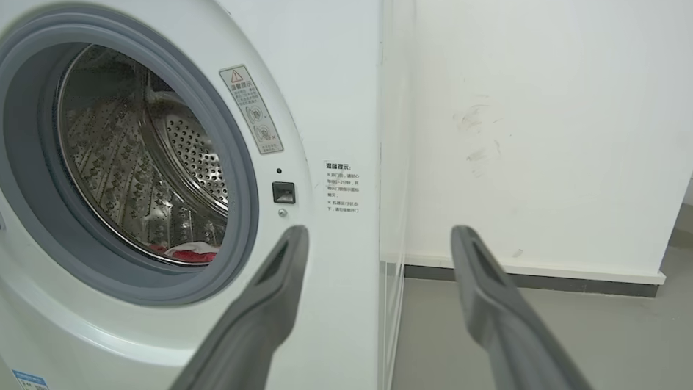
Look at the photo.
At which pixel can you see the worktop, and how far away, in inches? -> I don't see any worktop in this image.
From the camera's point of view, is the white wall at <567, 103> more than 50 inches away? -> No
